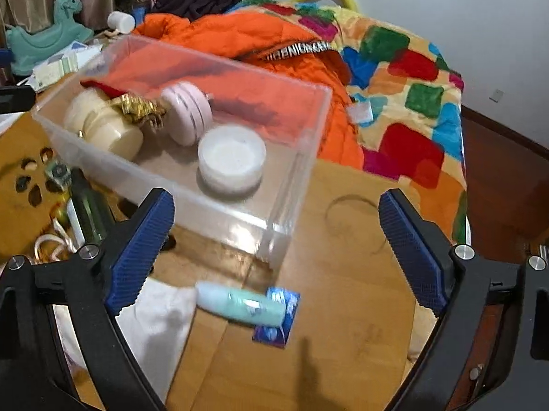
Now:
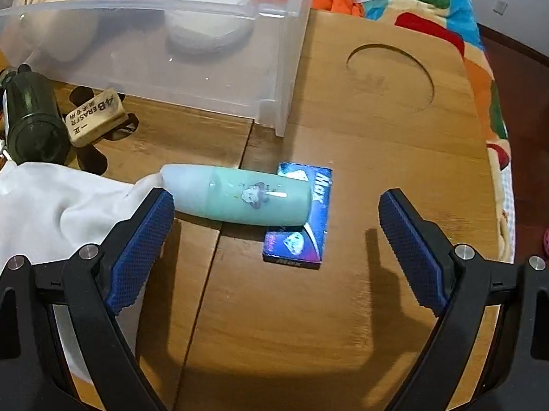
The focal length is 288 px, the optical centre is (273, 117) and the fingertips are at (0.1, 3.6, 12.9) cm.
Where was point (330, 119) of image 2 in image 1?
[306, 256]
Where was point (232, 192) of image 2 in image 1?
[240, 305]
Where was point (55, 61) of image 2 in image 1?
[103, 172]
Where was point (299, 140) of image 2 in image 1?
[283, 270]
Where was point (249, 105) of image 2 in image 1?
[254, 245]
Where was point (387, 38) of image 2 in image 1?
[363, 190]
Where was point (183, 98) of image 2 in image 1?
[211, 234]
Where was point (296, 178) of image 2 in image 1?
[278, 299]
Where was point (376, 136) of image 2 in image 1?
[335, 273]
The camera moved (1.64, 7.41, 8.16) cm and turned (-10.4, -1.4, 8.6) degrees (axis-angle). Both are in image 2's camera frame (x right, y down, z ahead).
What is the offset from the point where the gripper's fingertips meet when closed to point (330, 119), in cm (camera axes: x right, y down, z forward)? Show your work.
In image 1: (306, 256)
Lens distortion: too large to triangulate
Depth ≈ 16.9 cm
Right of the camera = (x - centre x) · depth / focal length = (330 - 273) · 16.9 / 288 = 3.3 cm
Down from the camera = (y - centre y) · depth / focal length = (119 - 117) · 16.9 / 288 = 0.1 cm
From the fingertips = (right, down, depth) - fingertips = (3.3, 0.1, 16.9) - (0.1, 3.6, 12.9) = (3.2, -3.5, 4.0) cm
Would the fingertips close on that exact spot? no
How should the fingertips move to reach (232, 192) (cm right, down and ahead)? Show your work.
In image 1: (240, 305)
Lens distortion: too large to triangulate
Depth ≈ 11.9 cm
Right of the camera = (x - centre x) · depth / focal length = (232 - 273) · 11.9 / 288 = -1.7 cm
Down from the camera = (y - centre y) · depth / focal length = (192 - 117) · 11.9 / 288 = 3.1 cm
From the fingertips = (right, down, depth) - fingertips = (-1.7, 3.1, 11.9) - (0.1, 3.6, 12.9) = (-1.8, -0.5, -1.0) cm
Would the fingertips close on that exact spot? yes
